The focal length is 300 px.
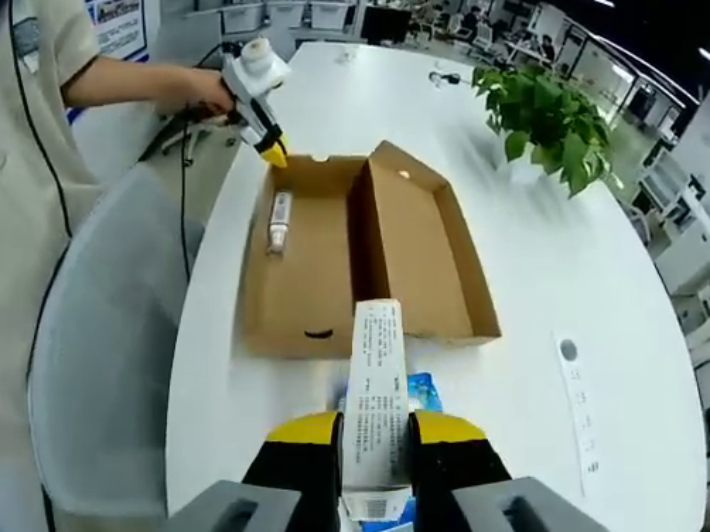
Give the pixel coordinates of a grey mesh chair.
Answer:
(92, 372)

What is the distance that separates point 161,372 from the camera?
0.329 m

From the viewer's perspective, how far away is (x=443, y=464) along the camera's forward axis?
6.7 centimetres

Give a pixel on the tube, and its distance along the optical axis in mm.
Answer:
(277,221), 431 mm

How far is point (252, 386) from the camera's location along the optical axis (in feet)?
1.057

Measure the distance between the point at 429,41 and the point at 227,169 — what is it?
487.8 cm

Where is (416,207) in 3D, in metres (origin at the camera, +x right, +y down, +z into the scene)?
(0.097, -0.094, 0.462)

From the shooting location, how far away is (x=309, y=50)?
45.37 inches

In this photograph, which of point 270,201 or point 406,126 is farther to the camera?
point 406,126

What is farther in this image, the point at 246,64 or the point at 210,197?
the point at 210,197

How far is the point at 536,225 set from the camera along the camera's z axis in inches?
21.91

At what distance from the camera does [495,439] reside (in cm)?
30.5

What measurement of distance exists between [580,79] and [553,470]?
7.082 m

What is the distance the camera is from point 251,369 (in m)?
0.334

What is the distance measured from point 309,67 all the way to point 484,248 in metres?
0.979

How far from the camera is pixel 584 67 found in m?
3.691

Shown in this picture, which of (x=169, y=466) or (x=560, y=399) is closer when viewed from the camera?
(x=169, y=466)

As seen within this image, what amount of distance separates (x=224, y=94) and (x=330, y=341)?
0.349m

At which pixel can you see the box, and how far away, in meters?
(304,266), 0.425 meters

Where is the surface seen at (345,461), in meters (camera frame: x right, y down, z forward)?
(-0.004, 0.070, 0.091)
